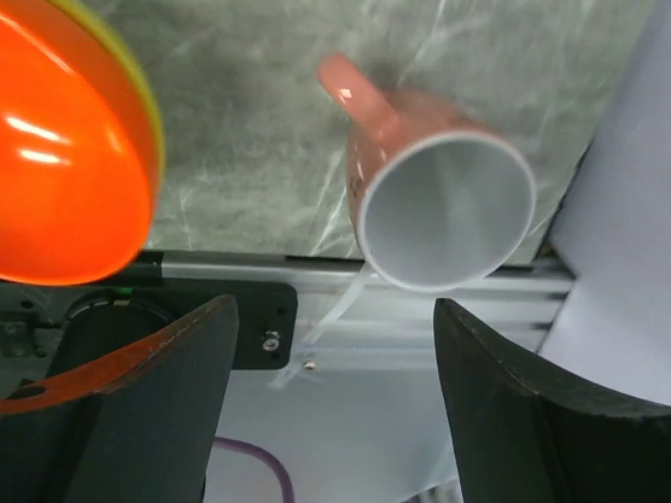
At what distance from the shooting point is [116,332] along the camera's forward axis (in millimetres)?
244

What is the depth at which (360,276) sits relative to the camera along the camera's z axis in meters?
0.296

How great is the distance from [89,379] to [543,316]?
12.93 inches

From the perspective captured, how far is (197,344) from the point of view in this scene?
11.2 cm

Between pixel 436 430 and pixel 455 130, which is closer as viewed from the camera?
pixel 455 130

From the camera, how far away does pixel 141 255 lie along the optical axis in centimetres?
27.1

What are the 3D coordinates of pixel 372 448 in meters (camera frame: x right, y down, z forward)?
(0.033, 0.174, 0.420)

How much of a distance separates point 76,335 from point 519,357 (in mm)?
226

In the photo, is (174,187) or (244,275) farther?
(244,275)

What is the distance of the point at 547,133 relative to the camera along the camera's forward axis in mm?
257

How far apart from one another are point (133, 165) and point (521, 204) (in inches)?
5.44

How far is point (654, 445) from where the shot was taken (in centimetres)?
4.4

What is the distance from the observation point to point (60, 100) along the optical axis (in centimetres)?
15.6

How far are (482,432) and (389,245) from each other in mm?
106

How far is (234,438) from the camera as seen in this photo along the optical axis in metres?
0.380

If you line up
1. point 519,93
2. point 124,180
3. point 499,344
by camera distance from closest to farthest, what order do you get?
point 499,344 < point 124,180 < point 519,93

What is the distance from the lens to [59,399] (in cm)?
6.9

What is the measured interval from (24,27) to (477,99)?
0.195 m

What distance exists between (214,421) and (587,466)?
0.097 m

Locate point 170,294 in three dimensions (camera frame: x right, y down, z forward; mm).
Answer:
(-95, 25, 278)

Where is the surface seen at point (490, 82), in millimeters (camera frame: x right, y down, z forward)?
(78, -85, 235)

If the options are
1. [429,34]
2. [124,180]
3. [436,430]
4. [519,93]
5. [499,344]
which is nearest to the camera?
[499,344]

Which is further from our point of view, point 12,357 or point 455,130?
point 12,357
